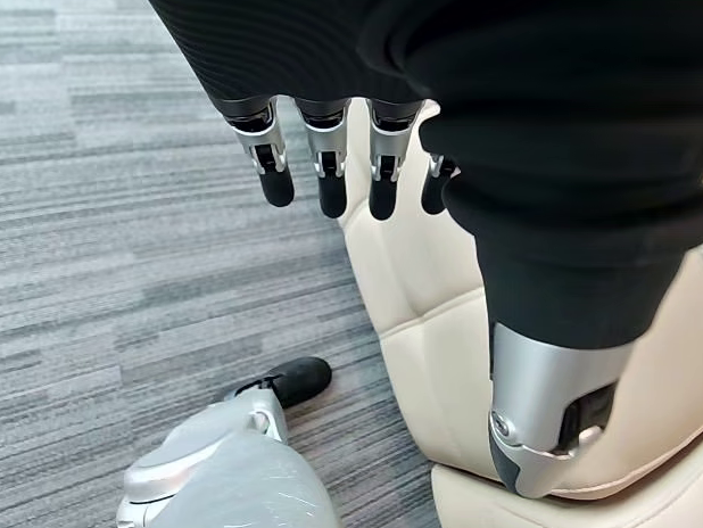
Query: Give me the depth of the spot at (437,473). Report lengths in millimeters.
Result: Roughly 514 millimetres.
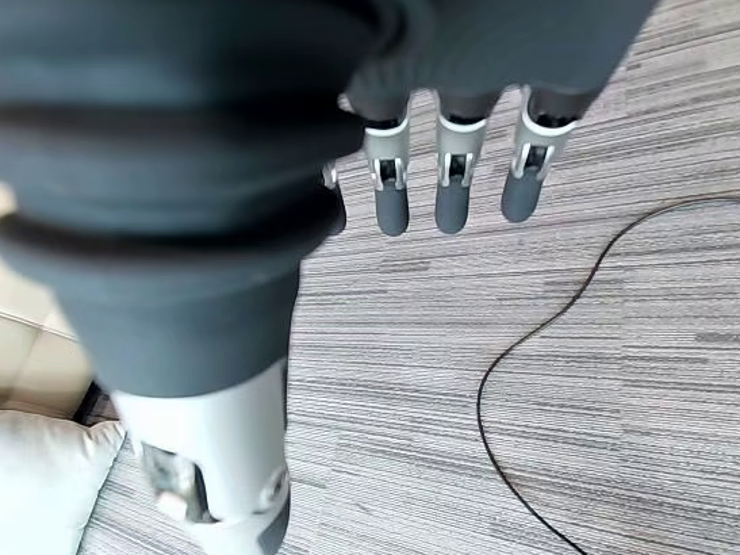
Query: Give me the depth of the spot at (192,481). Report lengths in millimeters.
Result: Roughly 64 millimetres.
